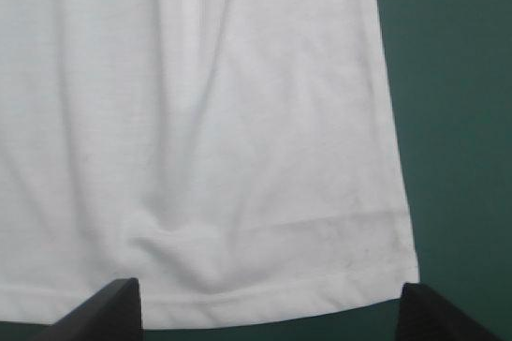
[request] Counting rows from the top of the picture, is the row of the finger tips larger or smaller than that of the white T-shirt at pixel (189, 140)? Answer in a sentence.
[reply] The row number is larger for the finger tips.
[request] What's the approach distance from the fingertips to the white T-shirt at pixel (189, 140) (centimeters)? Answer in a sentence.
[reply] Depth-wise, along the approach, the white T-shirt at pixel (189, 140) lies in front of the fingers by 14.7 cm.
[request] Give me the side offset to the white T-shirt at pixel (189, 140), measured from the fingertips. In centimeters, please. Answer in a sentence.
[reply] Relative to the jaws, the side-to-side position of the white T-shirt at pixel (189, 140) is 4.4 cm to the left.
